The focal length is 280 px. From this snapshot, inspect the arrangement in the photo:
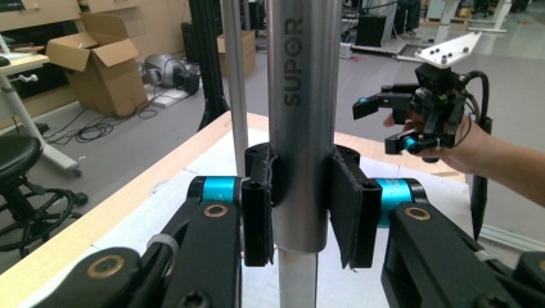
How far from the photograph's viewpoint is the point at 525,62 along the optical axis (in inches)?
113.30

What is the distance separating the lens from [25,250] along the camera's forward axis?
1025mm

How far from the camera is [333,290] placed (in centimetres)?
34.9

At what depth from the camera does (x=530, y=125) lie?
187.0cm

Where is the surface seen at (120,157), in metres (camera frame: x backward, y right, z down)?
(-1.699, -0.932, 0.020)

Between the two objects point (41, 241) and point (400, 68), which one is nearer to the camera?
point (41, 241)

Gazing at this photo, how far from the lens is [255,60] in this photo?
303.2cm

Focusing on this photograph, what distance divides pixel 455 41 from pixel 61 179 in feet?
6.135

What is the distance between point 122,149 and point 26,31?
1.195 metres

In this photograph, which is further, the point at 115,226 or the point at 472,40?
the point at 115,226

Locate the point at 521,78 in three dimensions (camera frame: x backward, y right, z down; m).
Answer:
(-2.525, 2.265, -0.685)

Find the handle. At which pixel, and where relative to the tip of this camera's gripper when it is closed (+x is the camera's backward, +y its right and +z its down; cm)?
(302, 128), offset (2.8, 0.0, -1.5)

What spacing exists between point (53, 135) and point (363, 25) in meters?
3.084

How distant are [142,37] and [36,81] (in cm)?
97.0

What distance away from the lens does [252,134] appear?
2.176 ft

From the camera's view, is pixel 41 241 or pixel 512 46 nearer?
pixel 41 241

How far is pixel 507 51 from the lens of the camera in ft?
10.440

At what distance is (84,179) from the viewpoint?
1.539 metres
